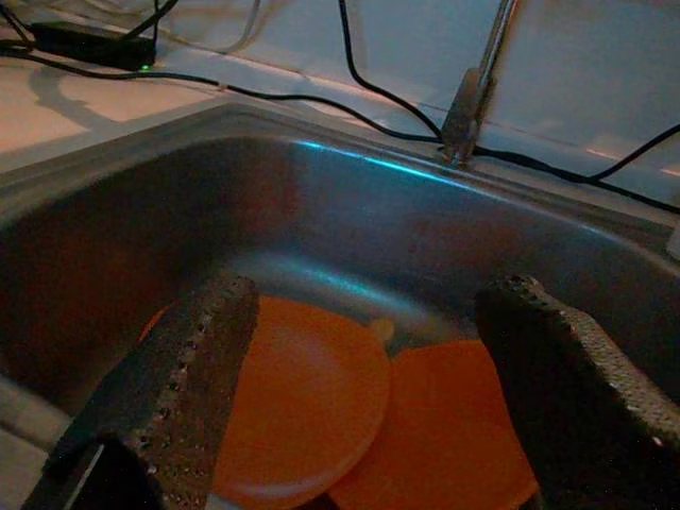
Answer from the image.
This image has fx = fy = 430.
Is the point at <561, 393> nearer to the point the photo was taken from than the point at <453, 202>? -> yes
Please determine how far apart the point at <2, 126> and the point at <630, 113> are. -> 566 millimeters
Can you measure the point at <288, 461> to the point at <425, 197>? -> 269 millimeters
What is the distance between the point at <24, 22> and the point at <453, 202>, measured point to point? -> 617 millimeters
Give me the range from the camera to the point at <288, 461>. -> 320 millimeters
